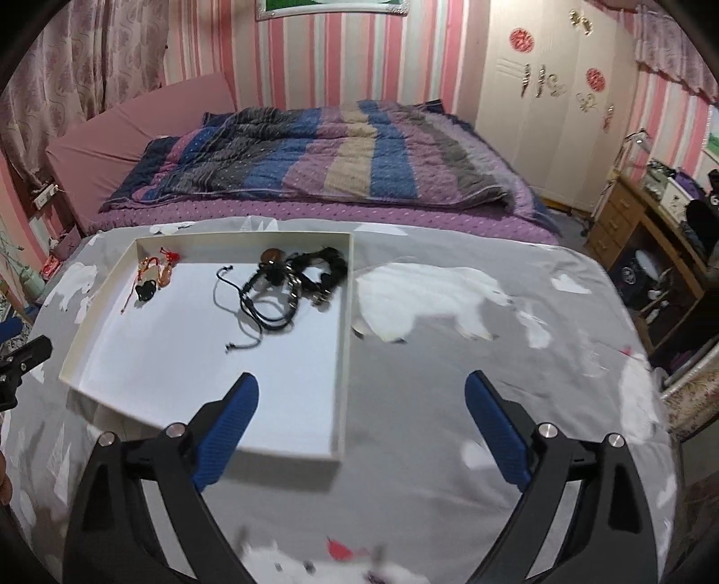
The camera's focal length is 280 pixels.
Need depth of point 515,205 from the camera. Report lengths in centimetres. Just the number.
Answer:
89.4
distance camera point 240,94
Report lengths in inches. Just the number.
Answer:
79.9
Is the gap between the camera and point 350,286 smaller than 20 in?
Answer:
Yes
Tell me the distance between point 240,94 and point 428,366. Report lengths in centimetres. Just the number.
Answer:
300.5
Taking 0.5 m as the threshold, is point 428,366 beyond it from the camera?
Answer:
No
